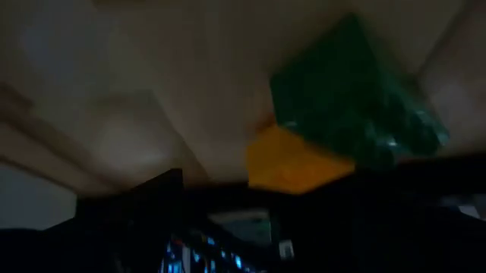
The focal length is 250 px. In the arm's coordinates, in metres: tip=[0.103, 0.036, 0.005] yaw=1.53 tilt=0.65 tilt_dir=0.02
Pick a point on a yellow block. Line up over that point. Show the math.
Yellow block: at (291, 166)
Going straight down, the gripper lands at: (267, 179)
Gap right in the image ≈ 0.010 m
Gap up in the image ≈ 0.011 m
Image right, in the arm's axes = (cos(yaw), sin(yaw)) = (cos(1.53), sin(1.53)) = (0.041, 0.999)
Image up, in the arm's axes = (-sin(yaw), cos(yaw)) = (-0.999, 0.041)
Move = gap right × image right + gap up × image up = 0.010 × (0.041, 0.999) + 0.011 × (-0.999, 0.041) = (-0.011, 0.010) m
New position = tip + move = (0.103, 0.036) + (-0.011, 0.010) = (0.092, 0.046) m
Distance to move = √((-0.011)² + 0.010²) = 0.015 m
Already lined up (within 0.02 m)? 0.015 < 0.02, so yes
